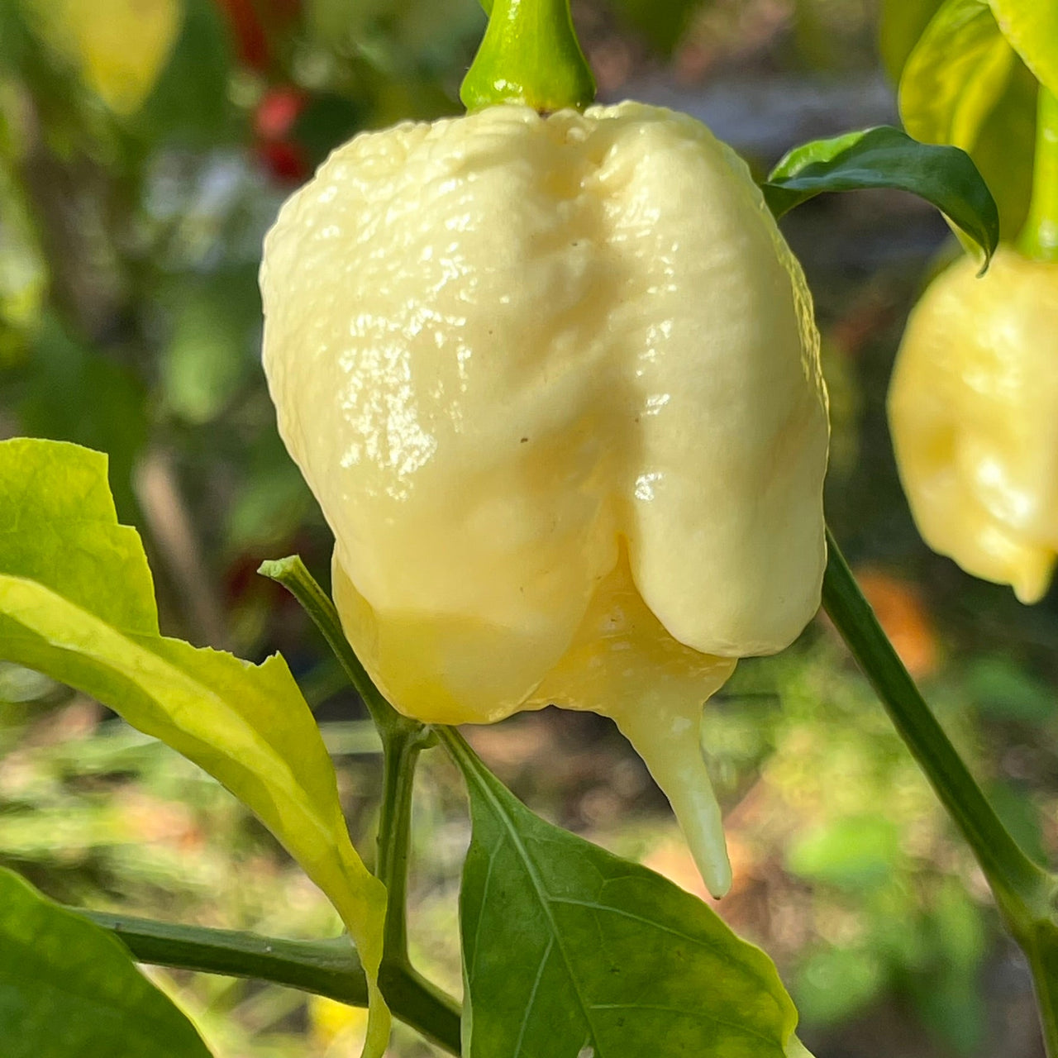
[request] Check whether the distance from the camera to the pepper's pointed tail at (681, 780) is below 5.3cm. Reply YES or NO.
[reply] NO
[request] Check whether the distance from the camera to the green leaf at (888, 172) is below 5cm. Reply YES or NO.
[reply] NO
[request] Check whether the distance from the camera to point (393, 527) is below 30cm. Reply YES or NO.
[reply] YES
[request] Check whether the distance from the camera to point (522, 335) is below 21cm. Reply YES or NO.
[reply] YES
